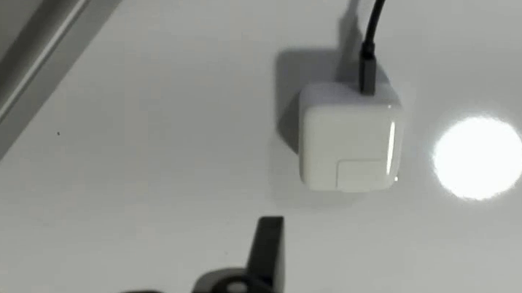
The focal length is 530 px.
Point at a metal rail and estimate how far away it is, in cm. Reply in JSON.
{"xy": [36, 67], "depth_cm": 24.3}
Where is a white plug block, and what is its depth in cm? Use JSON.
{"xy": [350, 138], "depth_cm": 23.7}
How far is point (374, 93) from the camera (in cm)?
23.9
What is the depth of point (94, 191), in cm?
27.6
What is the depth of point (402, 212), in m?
0.29
